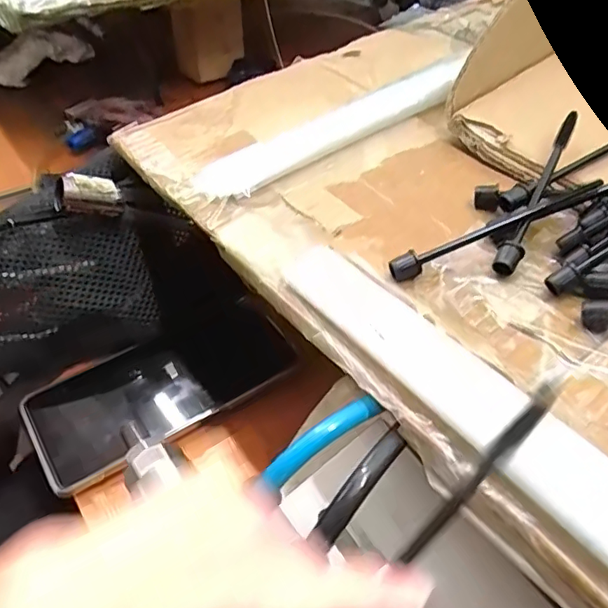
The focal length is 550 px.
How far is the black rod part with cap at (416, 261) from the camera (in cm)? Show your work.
Opposite edges: (391, 275), (603, 184)
Real size ≈ 10.0 cm
Size in pixels = √((603 - 391)² + (275 - 184)²) = 231 px
Depth = focal length × real size / size in pixels = 550 × 10.0 / 231 = 23.8 cm
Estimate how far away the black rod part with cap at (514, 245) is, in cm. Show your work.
Opposite edges: (577, 113), (495, 272)
Real size ≈ 8.2 cm
Size in pixels = √((577 - 495)² + (272 - 113)²) = 179 px
Depth = focal length × real size / size in pixels = 550 × 8.2 / 179 = 25.2 cm
